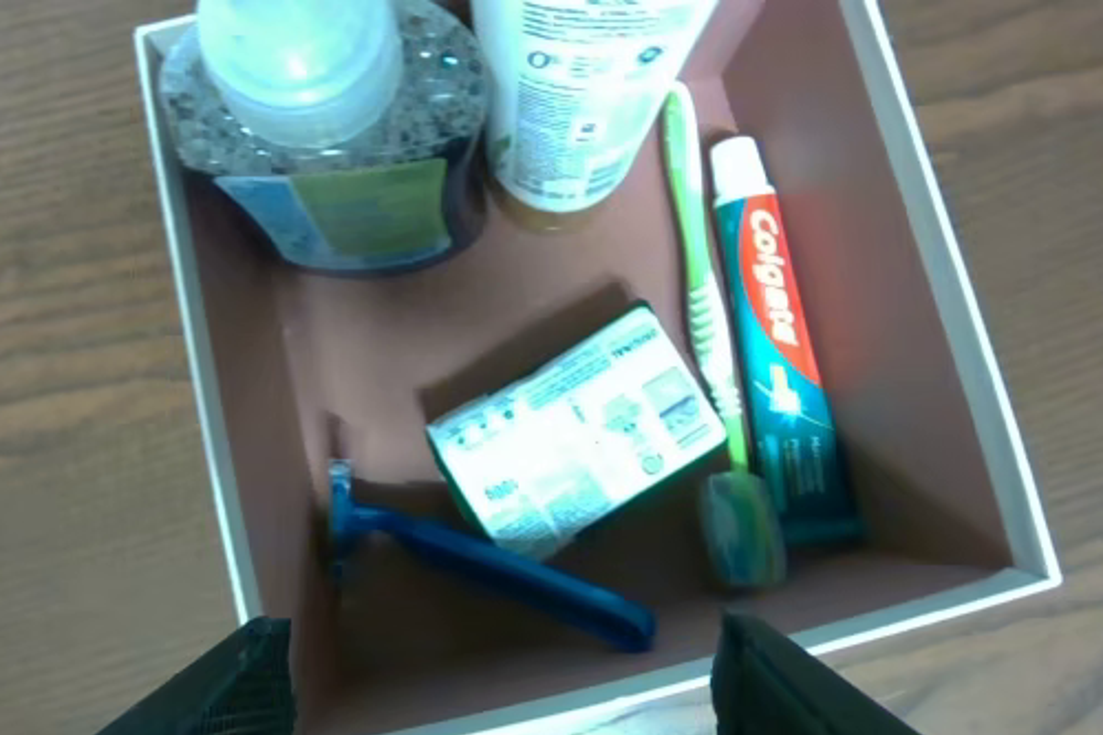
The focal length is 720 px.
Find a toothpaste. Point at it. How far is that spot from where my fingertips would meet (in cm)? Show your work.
Where the fingertips would meet: pixel (482, 653), depth ≈ 9.5 cm
Toothpaste: pixel (799, 462), depth ≈ 24.6 cm
Forward = object depth - fingertip depth = 24.6 - 9.5 = 15.1 cm
Right of the fingertips ≈ 10.8 cm
Down from the fingertips ≈ -1.2 cm
Total distance = √(forward² + right² + down²) = √(15.1² + 10.8² + (-1.2)²) = 18.6 cm
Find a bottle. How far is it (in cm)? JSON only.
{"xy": [323, 91], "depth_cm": 14.9}
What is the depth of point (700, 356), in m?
0.25
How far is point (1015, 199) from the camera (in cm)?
27.6
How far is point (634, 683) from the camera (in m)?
0.17
